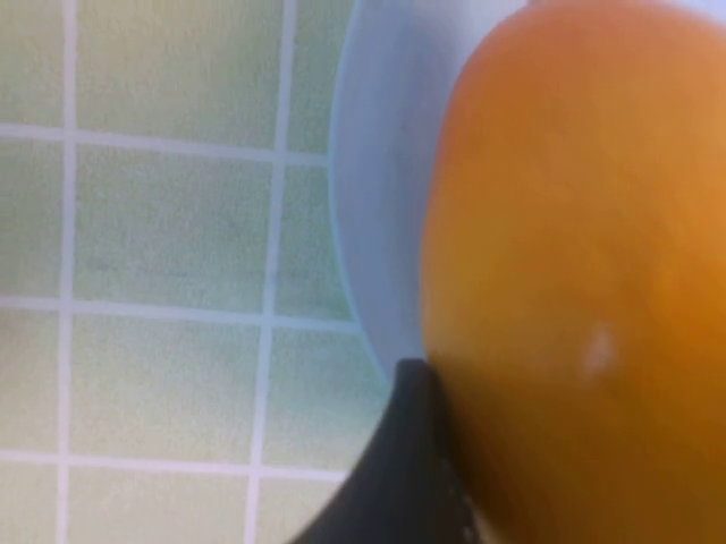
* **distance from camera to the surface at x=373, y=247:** 169 millimetres
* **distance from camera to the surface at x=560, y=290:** 83 millimetres
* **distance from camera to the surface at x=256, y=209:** 172 millimetres
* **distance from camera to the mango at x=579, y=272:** 82 millimetres
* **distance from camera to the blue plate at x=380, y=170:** 165 millimetres
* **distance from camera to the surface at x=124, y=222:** 167 millimetres
